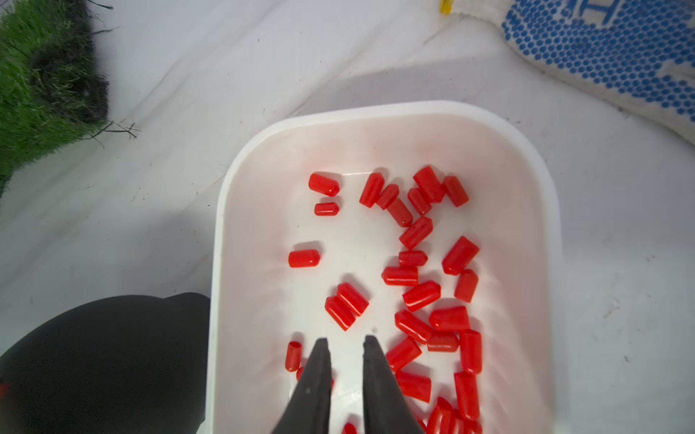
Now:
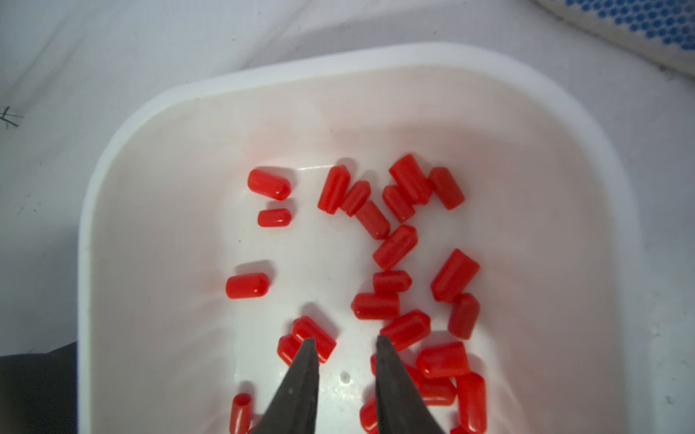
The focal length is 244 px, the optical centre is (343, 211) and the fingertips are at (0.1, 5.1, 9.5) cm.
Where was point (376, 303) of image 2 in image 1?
[400, 274]
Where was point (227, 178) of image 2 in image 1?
[294, 180]
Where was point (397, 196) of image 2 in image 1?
[418, 196]
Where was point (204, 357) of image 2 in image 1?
[267, 310]
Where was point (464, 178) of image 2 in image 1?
[469, 184]
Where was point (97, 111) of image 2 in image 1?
[196, 129]
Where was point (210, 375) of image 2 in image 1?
[271, 324]
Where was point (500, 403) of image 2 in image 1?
[492, 352]
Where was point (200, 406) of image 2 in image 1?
[263, 346]
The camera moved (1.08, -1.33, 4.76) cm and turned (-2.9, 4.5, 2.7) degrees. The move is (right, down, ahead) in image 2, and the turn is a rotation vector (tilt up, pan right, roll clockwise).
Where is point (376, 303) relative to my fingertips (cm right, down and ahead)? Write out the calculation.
Same point in image 1: (400, 274)
Lens distortion: small
Without the rotation = (400, 274) rotated by (2.9, -4.5, -2.7) degrees = (382, 258)
Disparity in y = 258 - 303 = -45 px
Pixels from centre = 258 - 211 = 47 px
Depth = (focal length * move down - pixels from centre * move ahead) / disparity = (244 * (-1.33) - 47 * 4.76) / (-45) = (-324.52 - 223.72) / (-45) = -548.24 / (-45) = 12.2 cm
Right of the camera ~ 1.7 cm
Down from the camera ~ 4.3 cm
From the fingertips = (right, down, depth) - fingertips = (1.7, 4.3, 12.2) - (0.1, 5.1, 9.5) = (1.6, -0.8, 2.7) cm
Between the fingers? no
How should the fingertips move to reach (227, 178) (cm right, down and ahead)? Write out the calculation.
Same point in image 1: (294, 180)
Lens distortion: small
Without the rotation = (294, 180) rotated by (2.9, -4.5, -2.7) degrees = (271, 169)
Disparity in x = 271 - 227 = 44 px
Pixels from centre = 271 - 343 = -72 px
Depth = (focal length * move right - pixels from centre * move ahead) / disparity = (244 * 1.08 - (-72) * 4.76) / 44 = (263.52 - (-342.72)) / 44 = 606.24 / 44 = 13.8 cm
Right of the camera = (x - centre x) * depth / focal length = (227 - 343) * 13.8 / 244 = -6.6 cm
Down from the camera = (y - centre y) * depth / focal length = (178 - 211) * 13.8 / 244 = -1.9 cm
From the fingertips = (right, down, depth) - fingertips = (-6.6, -1.9, 13.8) - (0.1, 5.1, 9.5) = (-6.7, -7.0, 4.3) cm
Between the fingers? no
